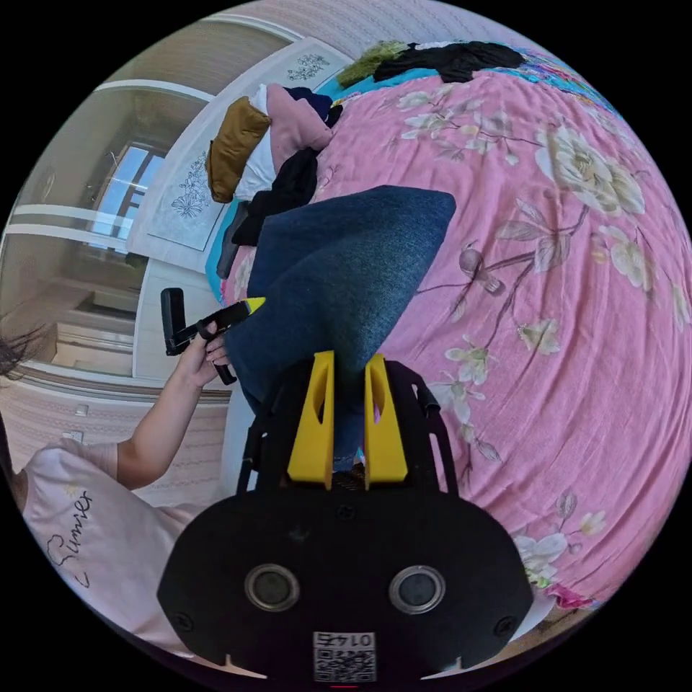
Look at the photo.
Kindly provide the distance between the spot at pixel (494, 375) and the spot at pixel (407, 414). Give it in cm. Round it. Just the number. 11
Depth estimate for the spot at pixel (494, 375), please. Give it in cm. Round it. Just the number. 14
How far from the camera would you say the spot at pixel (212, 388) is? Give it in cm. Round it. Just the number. 146
